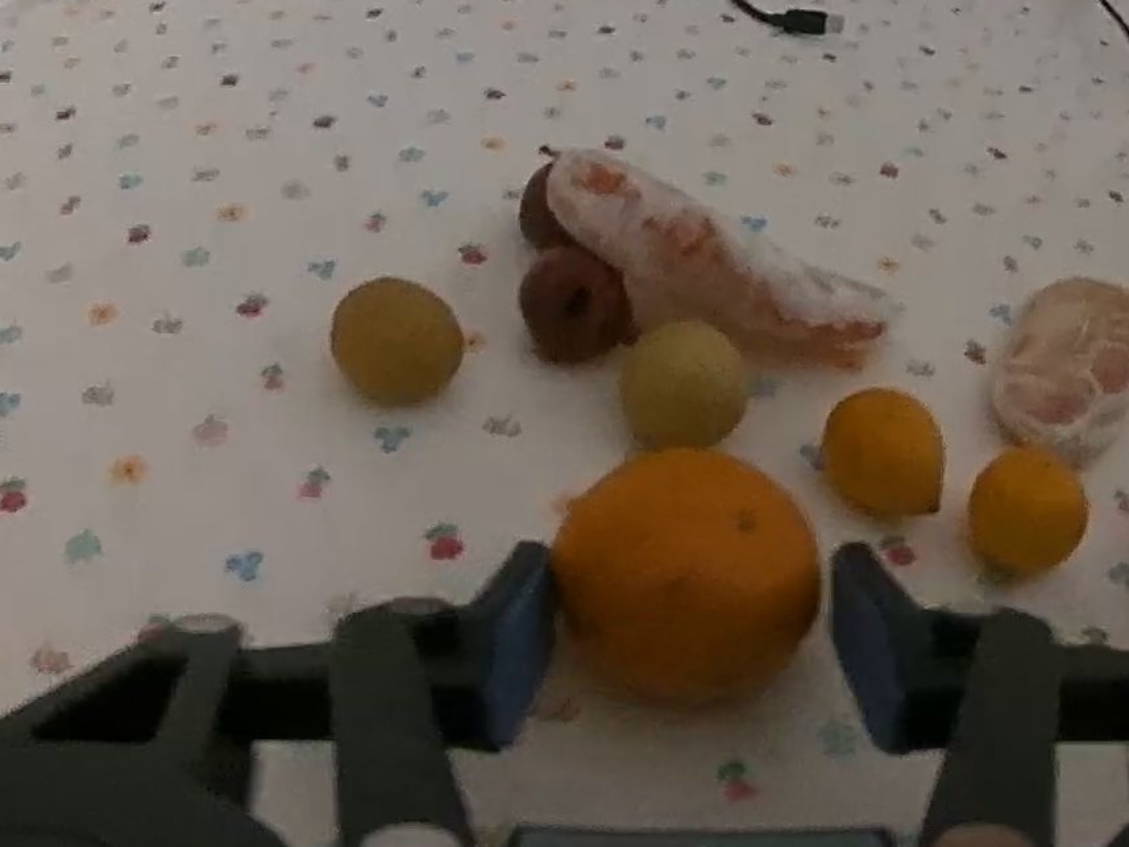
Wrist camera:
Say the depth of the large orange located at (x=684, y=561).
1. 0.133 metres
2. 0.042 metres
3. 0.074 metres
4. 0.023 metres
1

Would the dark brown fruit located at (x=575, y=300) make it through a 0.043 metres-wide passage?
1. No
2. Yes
2

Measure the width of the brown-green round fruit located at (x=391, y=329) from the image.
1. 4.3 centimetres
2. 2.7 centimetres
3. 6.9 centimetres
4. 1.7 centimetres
2

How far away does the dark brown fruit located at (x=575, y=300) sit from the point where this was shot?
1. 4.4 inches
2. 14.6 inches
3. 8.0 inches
3

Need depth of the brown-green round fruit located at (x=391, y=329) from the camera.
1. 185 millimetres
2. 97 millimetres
1

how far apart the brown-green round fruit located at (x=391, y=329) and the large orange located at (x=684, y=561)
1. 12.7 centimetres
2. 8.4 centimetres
2

